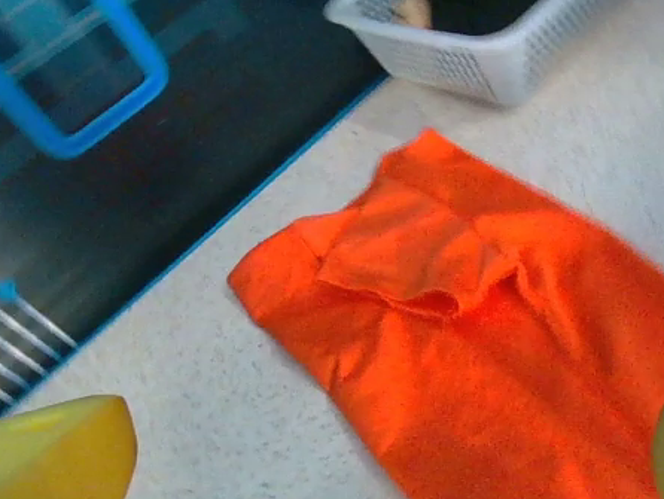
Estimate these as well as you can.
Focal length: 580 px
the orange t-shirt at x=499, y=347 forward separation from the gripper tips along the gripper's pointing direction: 0.251 metres
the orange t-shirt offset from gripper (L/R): right: 0.075 metres
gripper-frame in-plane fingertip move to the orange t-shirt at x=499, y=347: right: 0.075 metres, down: 0.188 metres
